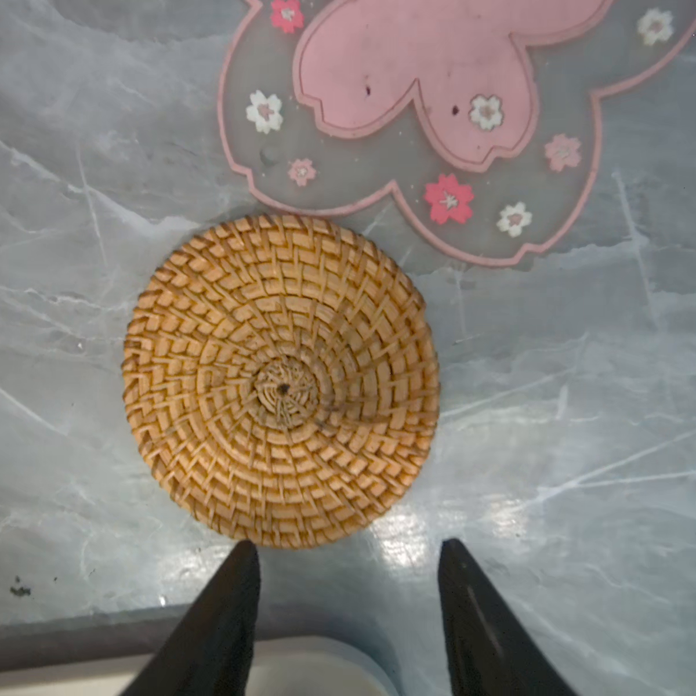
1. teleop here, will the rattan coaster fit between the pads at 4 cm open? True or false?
false
